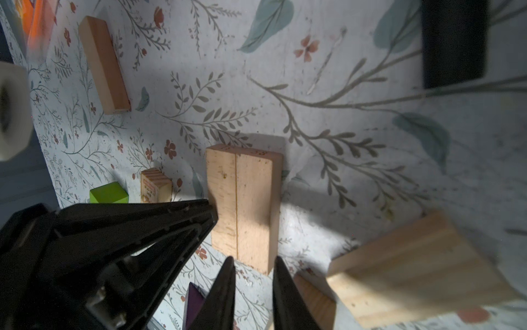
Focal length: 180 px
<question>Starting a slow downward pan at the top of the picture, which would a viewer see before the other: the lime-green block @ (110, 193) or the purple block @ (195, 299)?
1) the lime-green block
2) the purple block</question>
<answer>1</answer>
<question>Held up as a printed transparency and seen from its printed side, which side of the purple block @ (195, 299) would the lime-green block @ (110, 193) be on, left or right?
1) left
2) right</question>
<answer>1</answer>
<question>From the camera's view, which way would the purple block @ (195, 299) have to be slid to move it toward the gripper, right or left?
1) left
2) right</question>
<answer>2</answer>
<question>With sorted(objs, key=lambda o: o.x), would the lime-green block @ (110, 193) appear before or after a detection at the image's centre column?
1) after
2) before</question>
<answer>2</answer>
